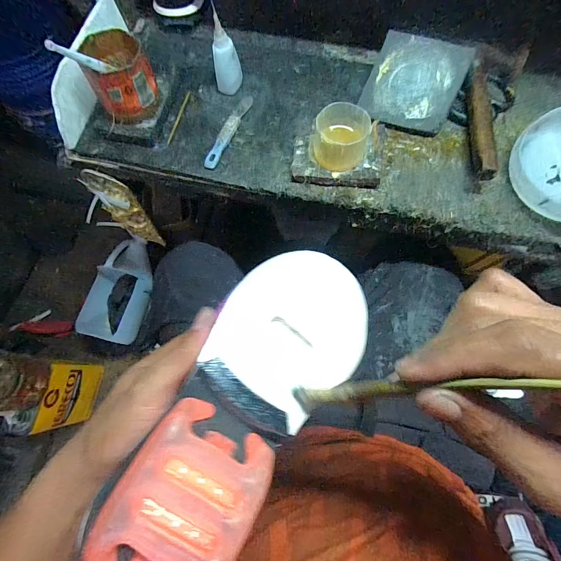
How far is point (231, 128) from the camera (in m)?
0.46
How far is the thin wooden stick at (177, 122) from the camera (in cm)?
47.6
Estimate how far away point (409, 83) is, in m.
0.43
